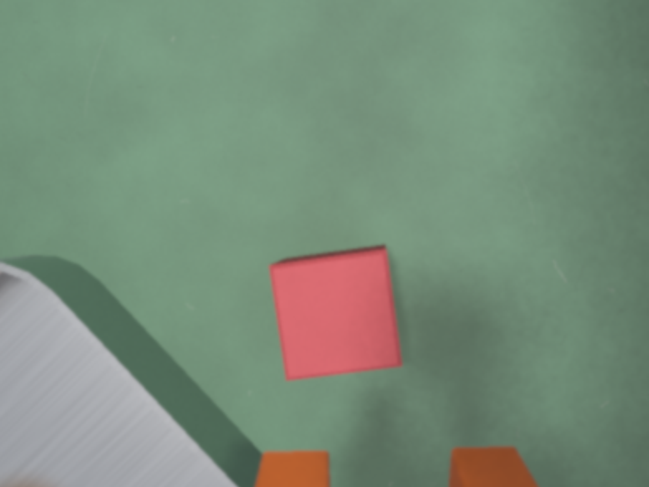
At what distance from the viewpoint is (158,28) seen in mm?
207

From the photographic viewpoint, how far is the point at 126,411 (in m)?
0.211

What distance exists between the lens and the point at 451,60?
19.9 centimetres

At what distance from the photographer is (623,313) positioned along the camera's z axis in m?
0.198

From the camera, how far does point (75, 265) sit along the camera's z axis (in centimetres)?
21.0

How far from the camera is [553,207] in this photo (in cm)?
19.8

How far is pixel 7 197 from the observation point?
21.4 cm

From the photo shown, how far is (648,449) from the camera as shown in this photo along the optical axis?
199mm

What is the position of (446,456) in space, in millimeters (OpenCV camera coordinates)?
(41, 71, 205)
